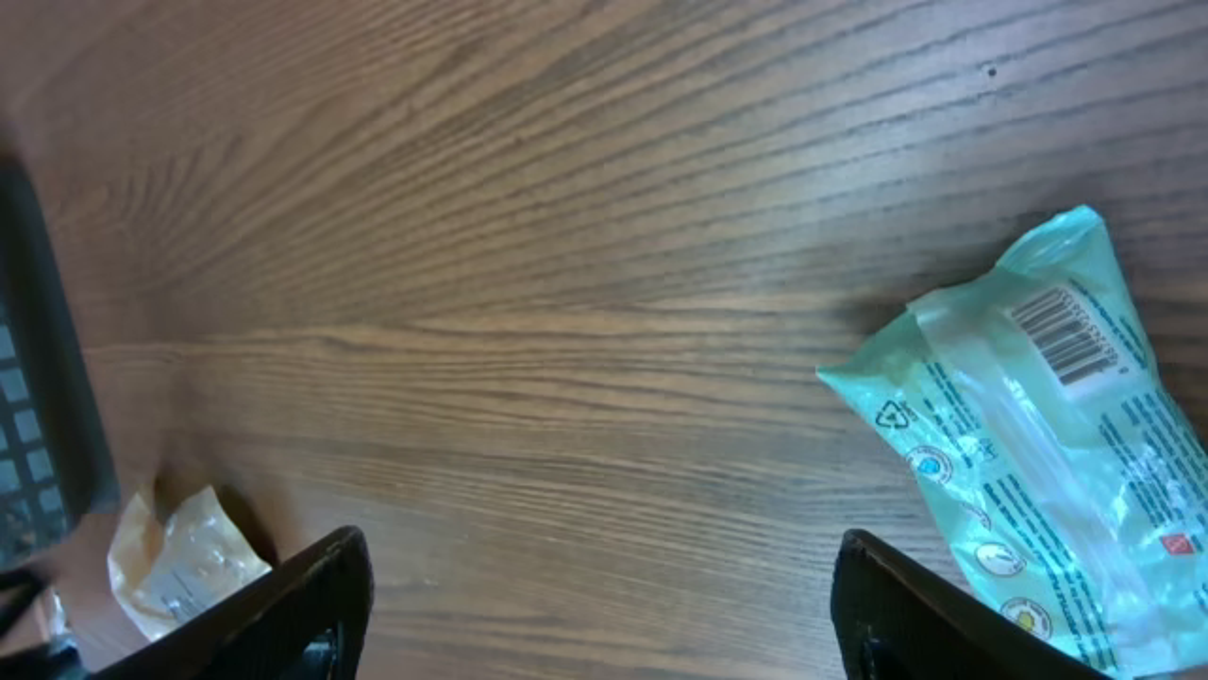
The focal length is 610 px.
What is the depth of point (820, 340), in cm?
22.0
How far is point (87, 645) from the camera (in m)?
0.759
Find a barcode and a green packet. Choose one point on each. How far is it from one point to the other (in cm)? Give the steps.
Barcode: pixel (1050, 318), depth ≈ 16.1 cm
Green packet: pixel (1005, 386), depth ≈ 16.6 cm
Difference across the image ≈ 2.0 cm
Depth difference = 16.6 − 16.1 = 0.5 cm
Total distance = √(difference across the image² + depth difference²) = √(2.0² + 0.5²) = 2.1 cm
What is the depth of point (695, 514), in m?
0.264
